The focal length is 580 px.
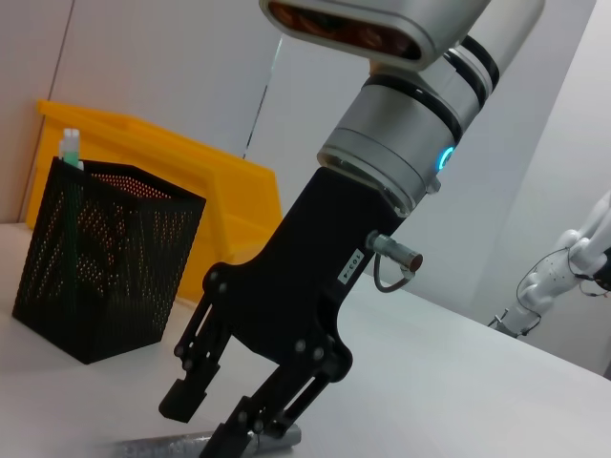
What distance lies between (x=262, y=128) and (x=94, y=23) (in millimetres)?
389

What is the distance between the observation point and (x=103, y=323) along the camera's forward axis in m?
0.356

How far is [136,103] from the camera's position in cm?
66.1

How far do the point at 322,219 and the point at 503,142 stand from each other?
0.629 meters

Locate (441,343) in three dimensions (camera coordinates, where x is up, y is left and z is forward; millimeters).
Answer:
(-124, -158, 648)

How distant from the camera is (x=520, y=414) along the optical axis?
1.712ft

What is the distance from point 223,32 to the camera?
757 millimetres

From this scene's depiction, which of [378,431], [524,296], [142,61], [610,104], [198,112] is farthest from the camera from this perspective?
[610,104]

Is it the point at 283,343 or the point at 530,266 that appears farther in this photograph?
the point at 530,266

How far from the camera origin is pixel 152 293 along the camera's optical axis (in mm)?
386

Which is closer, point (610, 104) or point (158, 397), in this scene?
point (158, 397)

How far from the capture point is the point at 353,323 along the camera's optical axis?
1.998 ft

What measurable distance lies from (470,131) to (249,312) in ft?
2.124

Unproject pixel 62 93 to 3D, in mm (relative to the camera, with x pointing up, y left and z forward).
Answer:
(131, 225, 559)

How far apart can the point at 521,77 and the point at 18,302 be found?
0.692 metres

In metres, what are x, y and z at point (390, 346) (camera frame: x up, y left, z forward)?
(-0.115, -0.091, 0.580)

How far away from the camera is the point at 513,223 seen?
2.470 metres

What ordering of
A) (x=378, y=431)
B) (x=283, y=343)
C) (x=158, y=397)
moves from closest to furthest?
(x=283, y=343) < (x=158, y=397) < (x=378, y=431)

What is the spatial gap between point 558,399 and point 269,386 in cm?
44.8

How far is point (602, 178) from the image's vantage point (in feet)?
7.696

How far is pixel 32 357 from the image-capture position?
0.347 metres

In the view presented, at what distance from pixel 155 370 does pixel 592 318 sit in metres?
2.274
